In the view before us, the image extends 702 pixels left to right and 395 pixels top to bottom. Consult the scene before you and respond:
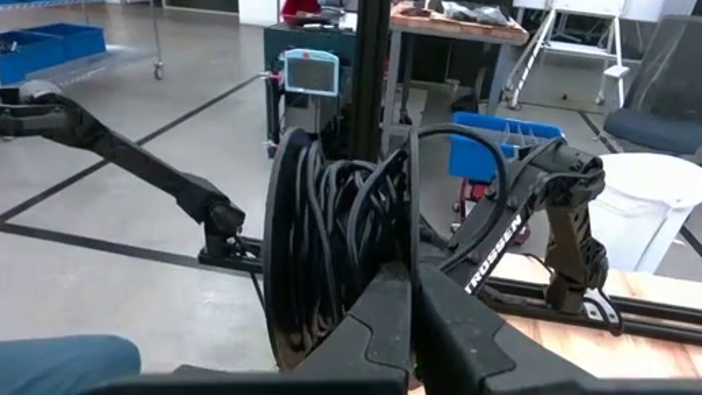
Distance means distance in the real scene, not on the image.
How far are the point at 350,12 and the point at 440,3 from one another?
0.53 metres

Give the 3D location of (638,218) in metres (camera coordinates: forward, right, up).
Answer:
(1.669, 1.132, -0.083)

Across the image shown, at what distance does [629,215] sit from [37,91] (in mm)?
1877

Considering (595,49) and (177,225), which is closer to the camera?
(177,225)

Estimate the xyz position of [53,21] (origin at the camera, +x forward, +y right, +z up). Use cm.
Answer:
(464.4, -303.9, 180.4)

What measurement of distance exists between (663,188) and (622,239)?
25.5 cm

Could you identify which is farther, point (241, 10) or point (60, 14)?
point (241, 10)

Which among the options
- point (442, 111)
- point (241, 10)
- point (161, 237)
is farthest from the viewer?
point (241, 10)

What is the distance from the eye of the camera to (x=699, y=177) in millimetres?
1659

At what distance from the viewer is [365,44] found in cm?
56.9

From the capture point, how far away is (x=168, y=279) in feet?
6.33

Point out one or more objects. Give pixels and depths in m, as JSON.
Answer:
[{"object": "black coil", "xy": [329, 245], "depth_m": 0.123}]

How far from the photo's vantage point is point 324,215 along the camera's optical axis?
127mm

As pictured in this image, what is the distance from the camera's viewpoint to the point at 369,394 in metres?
0.03

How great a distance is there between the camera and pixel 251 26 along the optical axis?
21.446 ft

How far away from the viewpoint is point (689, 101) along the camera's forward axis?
253.7cm

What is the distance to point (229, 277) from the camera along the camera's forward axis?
6.454ft

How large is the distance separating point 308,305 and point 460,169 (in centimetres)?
211.5
